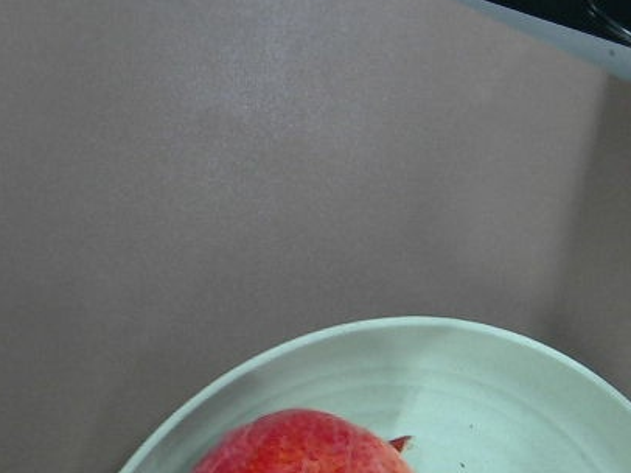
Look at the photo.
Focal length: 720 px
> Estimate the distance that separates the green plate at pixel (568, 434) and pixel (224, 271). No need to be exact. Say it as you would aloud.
One hundred thirty-two millimetres.
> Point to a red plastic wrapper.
Not in the image.
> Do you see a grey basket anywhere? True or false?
False.
